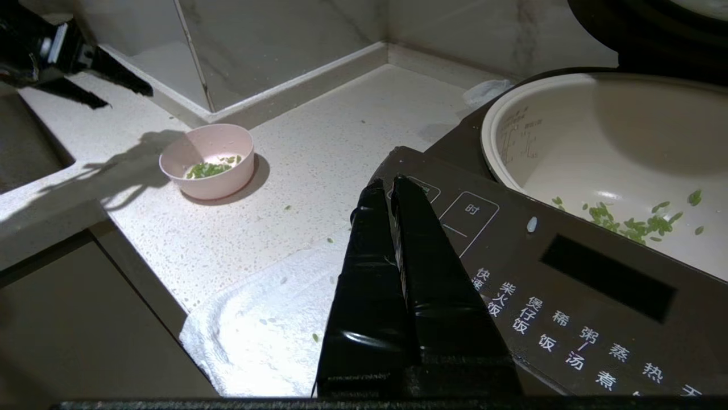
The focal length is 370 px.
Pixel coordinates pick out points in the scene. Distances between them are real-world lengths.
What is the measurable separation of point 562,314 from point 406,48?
0.70m

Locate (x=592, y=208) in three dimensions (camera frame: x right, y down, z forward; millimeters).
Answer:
(227, 0, 363)

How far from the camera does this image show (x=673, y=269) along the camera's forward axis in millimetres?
133

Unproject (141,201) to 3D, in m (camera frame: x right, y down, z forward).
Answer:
(-0.293, -0.009, 0.474)

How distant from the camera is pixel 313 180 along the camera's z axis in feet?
1.61

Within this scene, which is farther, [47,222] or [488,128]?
[47,222]

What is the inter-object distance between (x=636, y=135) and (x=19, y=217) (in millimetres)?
698

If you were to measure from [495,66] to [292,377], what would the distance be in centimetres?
58.6

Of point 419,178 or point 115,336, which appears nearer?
point 419,178

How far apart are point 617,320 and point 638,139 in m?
0.28

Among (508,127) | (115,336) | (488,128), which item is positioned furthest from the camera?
(115,336)

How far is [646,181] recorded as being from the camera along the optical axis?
345mm

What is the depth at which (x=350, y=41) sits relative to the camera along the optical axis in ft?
2.25

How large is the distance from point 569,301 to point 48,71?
0.46m

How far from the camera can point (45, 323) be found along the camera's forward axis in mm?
524

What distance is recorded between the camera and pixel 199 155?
51.7 cm

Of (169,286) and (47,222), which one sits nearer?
(169,286)

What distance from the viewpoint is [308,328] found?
0.33 metres

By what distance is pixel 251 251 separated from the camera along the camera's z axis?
16.01 inches

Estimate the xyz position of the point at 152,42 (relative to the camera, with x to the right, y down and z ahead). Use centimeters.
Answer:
(-33.2, -25.7, 56.2)

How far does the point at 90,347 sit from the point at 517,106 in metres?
0.71

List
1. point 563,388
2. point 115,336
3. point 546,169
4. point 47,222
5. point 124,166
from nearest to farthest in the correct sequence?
point 563,388
point 546,169
point 47,222
point 124,166
point 115,336

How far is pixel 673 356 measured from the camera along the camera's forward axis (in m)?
0.12
